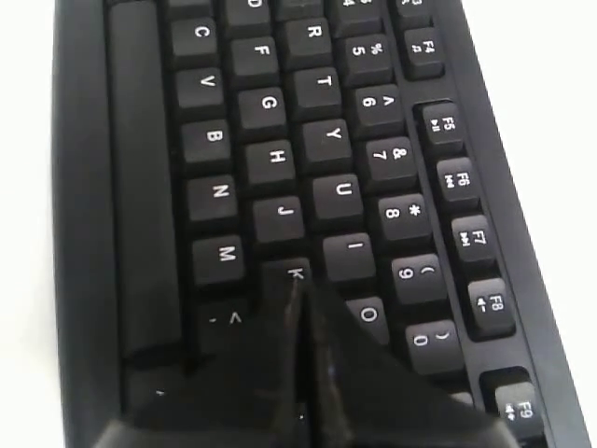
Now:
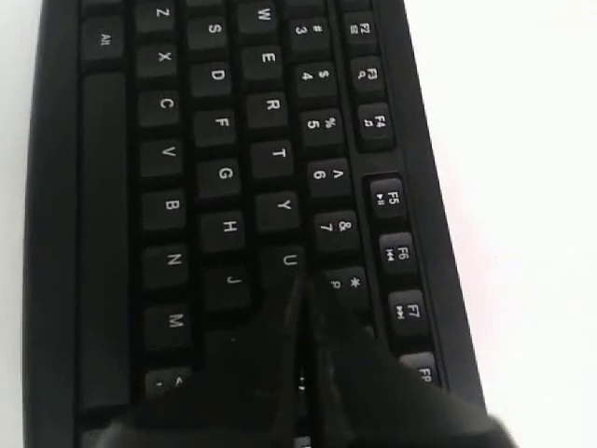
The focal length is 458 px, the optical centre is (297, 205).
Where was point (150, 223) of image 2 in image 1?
[191, 156]
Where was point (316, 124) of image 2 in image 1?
[362, 50]
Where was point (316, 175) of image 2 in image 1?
[365, 102]
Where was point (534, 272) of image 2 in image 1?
[592, 202]
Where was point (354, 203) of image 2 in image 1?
[406, 132]
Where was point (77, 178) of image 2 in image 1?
[107, 112]
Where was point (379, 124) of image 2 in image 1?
[427, 50]
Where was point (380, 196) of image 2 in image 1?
[434, 122]
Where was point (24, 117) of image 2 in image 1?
[42, 56]
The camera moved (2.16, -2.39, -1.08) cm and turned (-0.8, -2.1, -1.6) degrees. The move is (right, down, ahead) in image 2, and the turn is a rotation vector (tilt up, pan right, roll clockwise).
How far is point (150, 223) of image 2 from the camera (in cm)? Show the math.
Match in image 1: (191, 156)
Lens distortion: small
Without the rotation = (191, 156) rotated by (0.8, 2.1, 1.6) degrees = (210, 147)
Parallax in y = 147 - 223 = -76 px
Pixels from centre = 147 - 205 = -58 px
Depth = (focal length * move down - pixels from centre * move ahead) / parallax = (458 * (-2.39) - (-58) * (-1.08)) / (-76) = (-1094.62 - 62.64) / (-76) = -1157.26 / (-76) = 15.2 cm
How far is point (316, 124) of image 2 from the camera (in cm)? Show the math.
Match in image 1: (362, 50)
Lens distortion: small
Without the rotation = (362, 50) rotated by (0.8, 2.1, 1.6) degrees = (384, 44)
Parallax in y = 44 - 124 = -80 px
Pixels from centre = 44 - 205 = -161 px
Depth = (focal length * move down - pixels from centre * move ahead) / parallax = (458 * (-2.39) - (-161) * (-1.08)) / (-80) = (-1094.62 - 173.88) / (-80) = -1268.5 / (-80) = 15.9 cm
